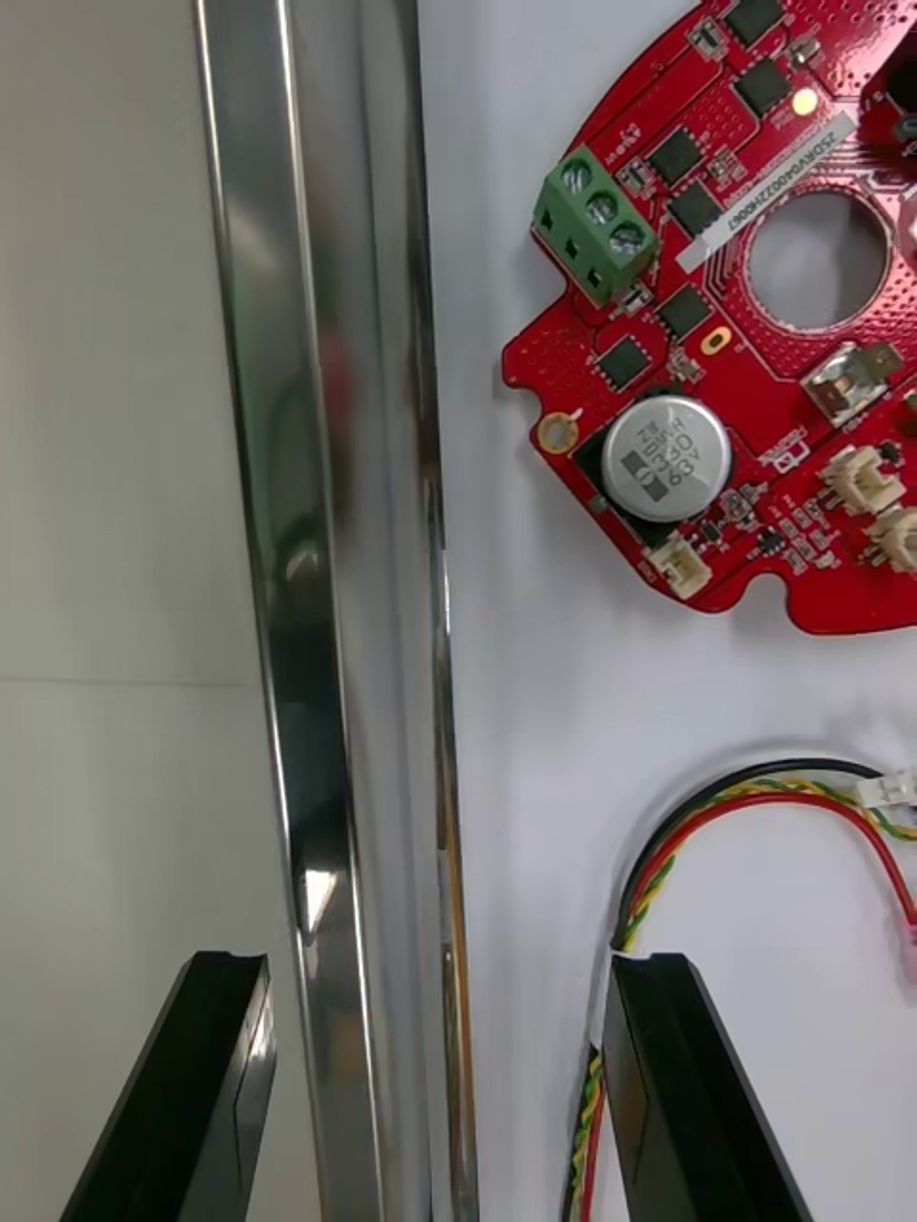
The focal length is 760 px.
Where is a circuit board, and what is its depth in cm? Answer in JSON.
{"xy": [667, 163], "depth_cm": 10.3}
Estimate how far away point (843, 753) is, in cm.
13.2
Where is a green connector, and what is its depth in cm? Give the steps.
Pixel: (577, 210)
Opposite edges: (550, 176), (633, 279)
Size in the image = √((633 - 550)² + (279 - 176)²) = 132 px
Real size ≈ 1.7 cm
Depth = focal length · real size / size in the image = 760 · 1.7 / 132 = 9.8 cm
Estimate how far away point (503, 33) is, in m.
0.103
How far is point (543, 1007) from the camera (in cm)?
15.0
